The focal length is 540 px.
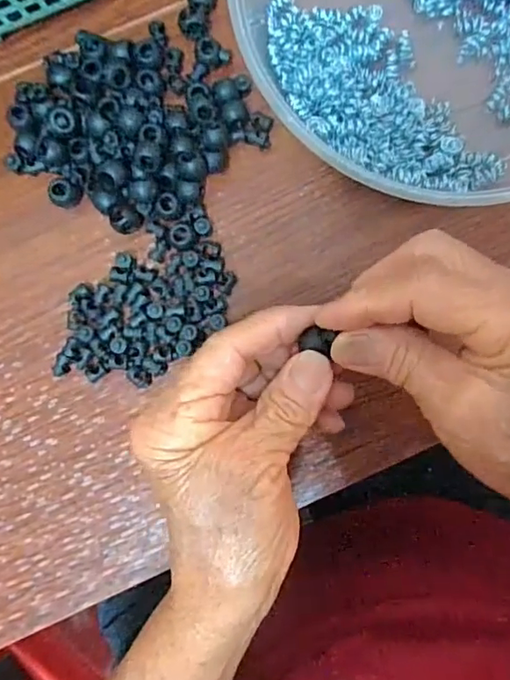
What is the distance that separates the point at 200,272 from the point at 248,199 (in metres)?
0.052

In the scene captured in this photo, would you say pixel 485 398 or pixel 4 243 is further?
pixel 4 243

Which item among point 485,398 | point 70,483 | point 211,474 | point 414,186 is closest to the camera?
point 485,398

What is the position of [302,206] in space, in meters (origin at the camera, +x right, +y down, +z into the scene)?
(0.028, -0.076, 0.309)

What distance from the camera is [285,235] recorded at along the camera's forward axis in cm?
30.6

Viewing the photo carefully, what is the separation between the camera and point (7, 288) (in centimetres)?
31.7

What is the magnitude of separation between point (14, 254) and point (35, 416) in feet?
0.299

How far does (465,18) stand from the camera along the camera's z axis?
0.293m

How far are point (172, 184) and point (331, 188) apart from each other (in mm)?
88

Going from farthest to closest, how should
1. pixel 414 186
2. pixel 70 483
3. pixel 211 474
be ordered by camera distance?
pixel 70 483, pixel 414 186, pixel 211 474

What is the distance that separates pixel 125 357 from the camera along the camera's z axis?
0.980 ft

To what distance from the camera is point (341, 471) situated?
29.1 cm

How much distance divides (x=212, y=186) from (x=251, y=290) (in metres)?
0.065

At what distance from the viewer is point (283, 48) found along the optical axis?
0.296 meters

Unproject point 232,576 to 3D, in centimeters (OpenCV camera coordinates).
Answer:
(-0.7, 8.6, 19.7)

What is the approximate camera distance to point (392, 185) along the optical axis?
275 mm

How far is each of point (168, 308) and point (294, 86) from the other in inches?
5.39

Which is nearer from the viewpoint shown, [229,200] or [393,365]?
[393,365]

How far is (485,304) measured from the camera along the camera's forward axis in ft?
0.553

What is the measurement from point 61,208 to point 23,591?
0.208 m

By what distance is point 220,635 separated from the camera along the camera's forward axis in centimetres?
20.7

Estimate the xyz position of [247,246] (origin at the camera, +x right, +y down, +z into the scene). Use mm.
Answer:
(-3, -52, 305)
